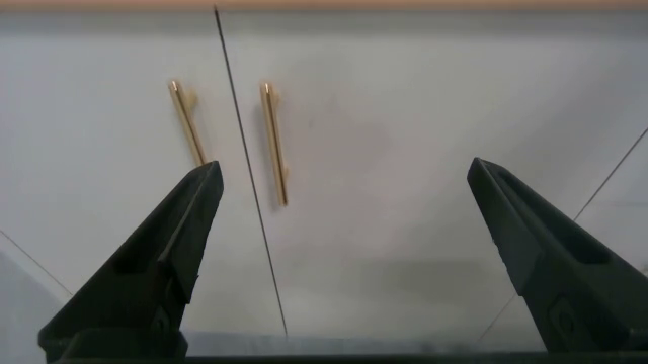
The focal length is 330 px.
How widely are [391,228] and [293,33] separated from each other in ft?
0.938

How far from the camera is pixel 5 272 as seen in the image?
0.551 m

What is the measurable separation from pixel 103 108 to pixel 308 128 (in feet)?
0.686

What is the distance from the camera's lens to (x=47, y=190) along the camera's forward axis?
42.6 centimetres

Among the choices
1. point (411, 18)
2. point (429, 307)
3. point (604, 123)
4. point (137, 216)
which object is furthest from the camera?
point (429, 307)

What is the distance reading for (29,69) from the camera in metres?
0.302

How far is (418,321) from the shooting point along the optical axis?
2.209 feet

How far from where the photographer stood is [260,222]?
0.457m

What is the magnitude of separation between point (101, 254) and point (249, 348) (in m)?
0.380

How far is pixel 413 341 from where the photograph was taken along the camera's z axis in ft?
2.416

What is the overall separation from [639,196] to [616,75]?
202 mm

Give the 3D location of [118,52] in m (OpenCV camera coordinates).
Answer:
(-0.180, -0.118, 0.287)

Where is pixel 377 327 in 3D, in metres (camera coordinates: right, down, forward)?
(0.123, 0.323, 0.742)

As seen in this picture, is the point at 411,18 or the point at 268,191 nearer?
the point at 411,18

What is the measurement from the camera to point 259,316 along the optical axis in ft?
2.289

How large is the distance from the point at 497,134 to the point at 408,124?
0.308 feet

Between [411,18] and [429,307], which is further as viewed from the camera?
[429,307]

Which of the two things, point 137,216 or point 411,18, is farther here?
point 137,216

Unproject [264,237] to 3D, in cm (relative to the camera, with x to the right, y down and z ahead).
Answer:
(-8.5, 7.6, 48.1)

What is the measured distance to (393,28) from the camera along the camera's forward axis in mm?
265

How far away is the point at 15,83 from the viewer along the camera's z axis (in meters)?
0.314

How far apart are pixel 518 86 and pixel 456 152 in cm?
8.6

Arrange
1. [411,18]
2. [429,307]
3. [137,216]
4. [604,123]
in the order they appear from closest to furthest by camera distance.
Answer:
[411,18] → [604,123] → [137,216] → [429,307]
